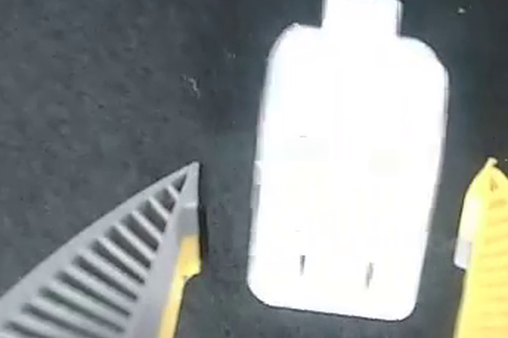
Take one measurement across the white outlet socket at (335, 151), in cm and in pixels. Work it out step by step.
True span ≈ 3.1 cm
Edges: (257, 142), (440, 164)
Span in the image = √((440 - 257)² + (164 - 142)²) = 184 px
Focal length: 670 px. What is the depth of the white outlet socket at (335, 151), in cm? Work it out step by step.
Distance = focal length · true span / span in the image = 670 · 3.1 / 184 = 11.3 cm
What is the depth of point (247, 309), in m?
0.145
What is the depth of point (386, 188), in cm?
11.4
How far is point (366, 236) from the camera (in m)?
0.116
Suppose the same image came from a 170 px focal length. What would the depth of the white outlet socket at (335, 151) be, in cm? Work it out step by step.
Distance = focal length · true span / span in the image = 170 · 3.1 / 184 = 2.9 cm
